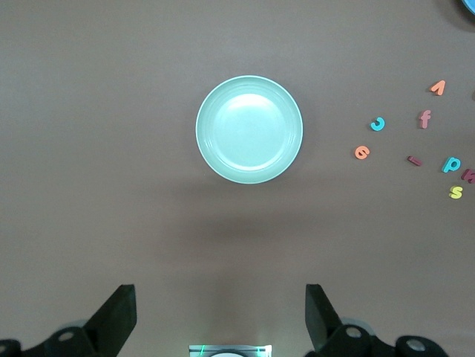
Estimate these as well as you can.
Quick check: width of the green plate near (x=249, y=128) in cm?
=> 19.6 cm
Tell me the distance from the viewpoint to the green plate near (x=249, y=128). Use cm.
=> 54.8 cm
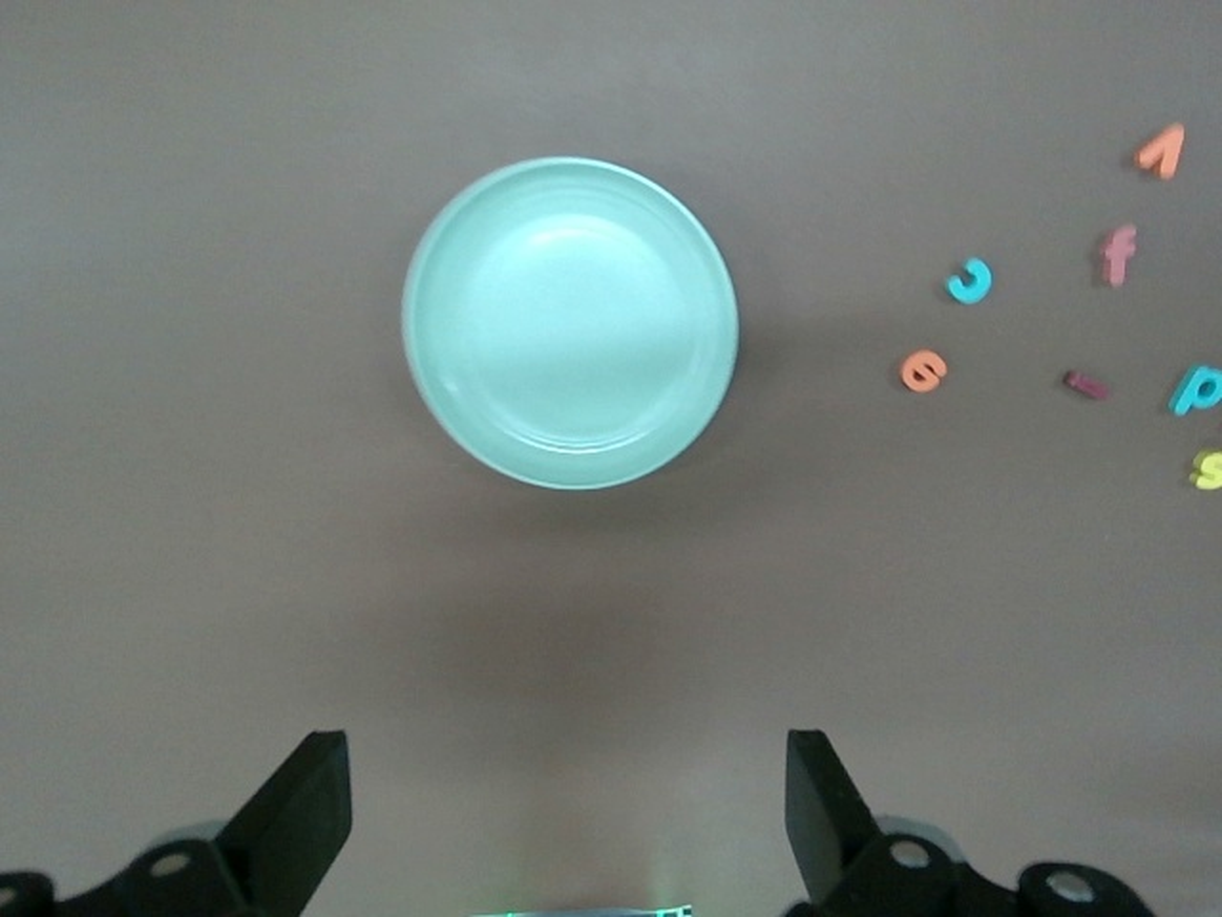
Tell me the distance from the viewpoint to the green plate. Use cm.
=> 45.8 cm
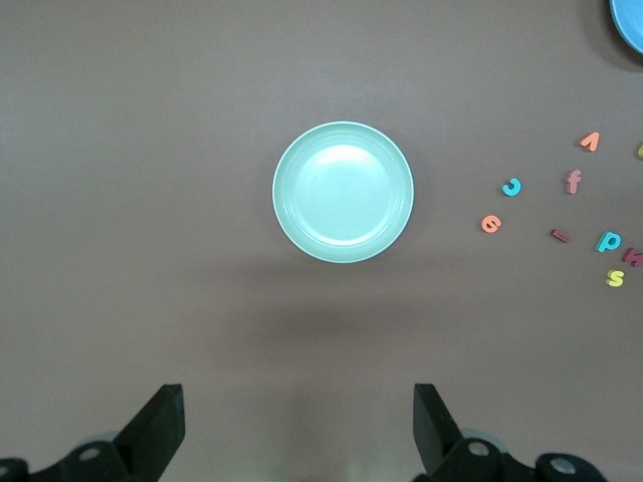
Tell me the distance from the viewpoint to the green plate near (x=343, y=185). Use cm.
=> 56.2 cm
